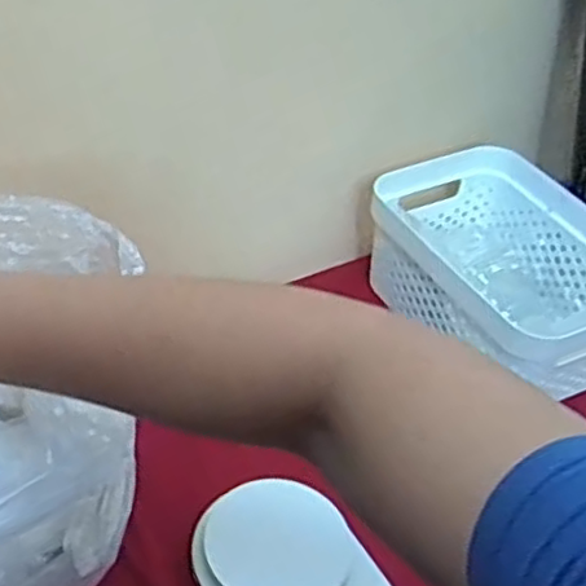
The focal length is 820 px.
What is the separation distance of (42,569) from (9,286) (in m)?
0.17

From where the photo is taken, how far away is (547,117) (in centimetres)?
95.3

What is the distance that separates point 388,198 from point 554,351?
0.732 ft

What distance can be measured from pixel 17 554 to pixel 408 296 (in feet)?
1.70

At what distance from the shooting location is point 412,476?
34.1 cm

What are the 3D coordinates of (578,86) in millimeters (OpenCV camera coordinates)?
(282, -204, 898)

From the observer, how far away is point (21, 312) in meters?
0.38

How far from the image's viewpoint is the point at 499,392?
32.7 cm

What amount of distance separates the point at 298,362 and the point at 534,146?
0.70 metres

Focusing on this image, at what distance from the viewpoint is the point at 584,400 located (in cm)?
84.3

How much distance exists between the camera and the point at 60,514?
1.413 ft

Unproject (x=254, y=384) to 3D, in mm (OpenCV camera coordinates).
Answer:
(-18, 42, 367)

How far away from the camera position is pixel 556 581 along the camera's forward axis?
260 millimetres

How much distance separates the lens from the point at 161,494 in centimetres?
66.3

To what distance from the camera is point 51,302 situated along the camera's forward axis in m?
0.38

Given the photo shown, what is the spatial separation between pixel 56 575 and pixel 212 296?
0.20 m

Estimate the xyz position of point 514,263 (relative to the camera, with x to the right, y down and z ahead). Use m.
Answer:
(0.218, -0.026, 0.872)
